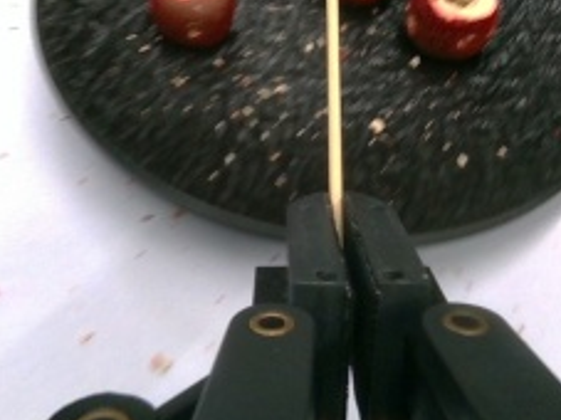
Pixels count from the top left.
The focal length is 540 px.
Please determine whether point (280, 226) is closer to the camera than point (270, 142).
Answer:
yep
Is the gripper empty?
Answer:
No, it isn't.
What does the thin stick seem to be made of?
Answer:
It seems to be made of wood.
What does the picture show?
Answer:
A black gripper holds a thin stick over a dark round surface with red round items and scattered crumbs on it.
